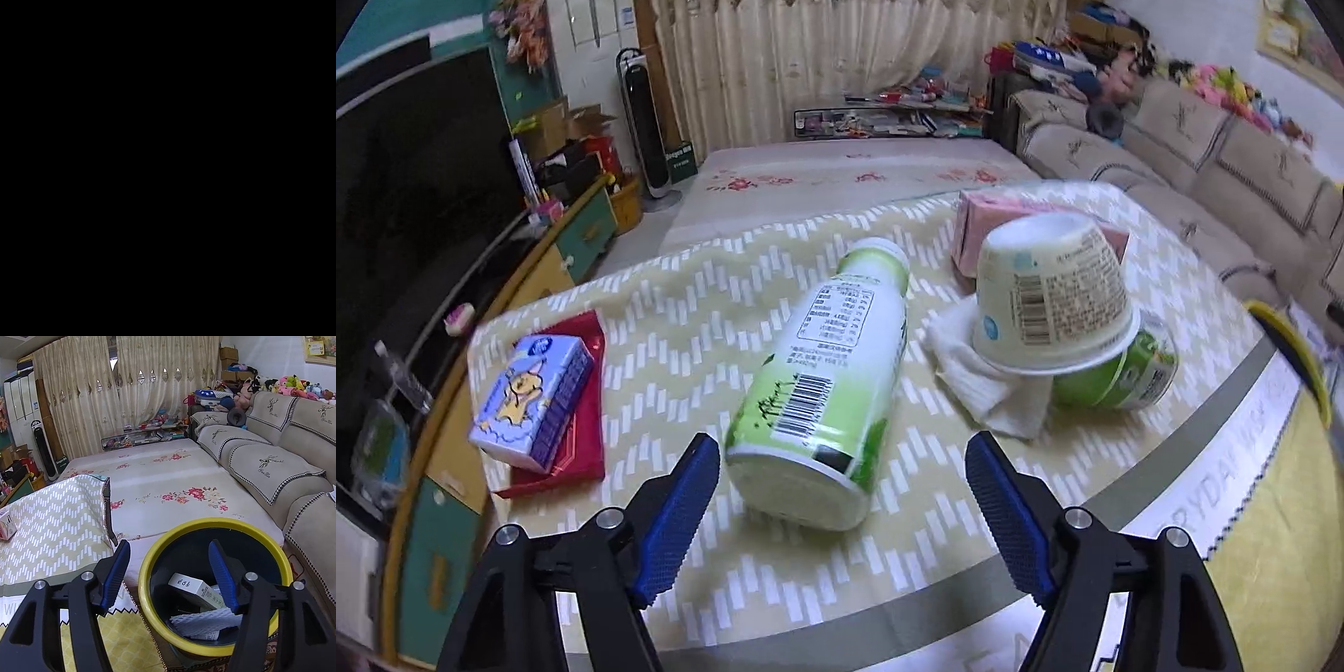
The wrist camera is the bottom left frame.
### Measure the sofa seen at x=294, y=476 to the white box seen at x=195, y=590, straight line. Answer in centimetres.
Somewhere around 88.0 centimetres.

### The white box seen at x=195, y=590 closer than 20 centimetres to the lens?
no

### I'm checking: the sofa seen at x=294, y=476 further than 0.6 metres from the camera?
yes

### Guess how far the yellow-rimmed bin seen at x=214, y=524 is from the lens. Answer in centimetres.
The yellow-rimmed bin seen at x=214, y=524 sits about 29.9 centimetres away.

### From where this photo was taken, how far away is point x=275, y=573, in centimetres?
The camera is 21.9 centimetres from point x=275, y=573.

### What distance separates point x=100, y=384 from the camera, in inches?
That's 78.1 inches.

